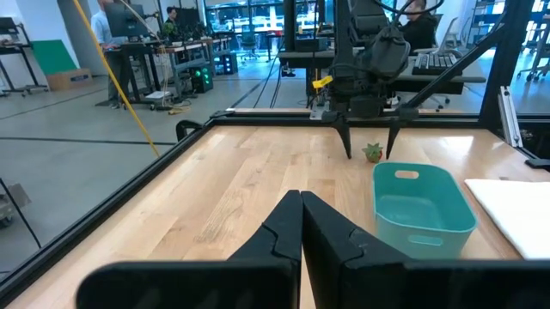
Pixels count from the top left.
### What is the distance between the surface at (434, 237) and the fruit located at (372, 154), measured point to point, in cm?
Somewhere around 27.2 centimeters.

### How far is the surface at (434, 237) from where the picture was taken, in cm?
30.3 centimeters from the camera.

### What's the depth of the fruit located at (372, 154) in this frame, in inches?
About 22.0 inches.

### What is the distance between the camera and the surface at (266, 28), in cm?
Roughly 502.0 centimeters.

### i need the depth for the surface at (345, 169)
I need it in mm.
The surface at (345, 169) sits about 540 millimeters away.

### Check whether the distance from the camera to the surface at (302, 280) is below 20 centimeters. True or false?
false

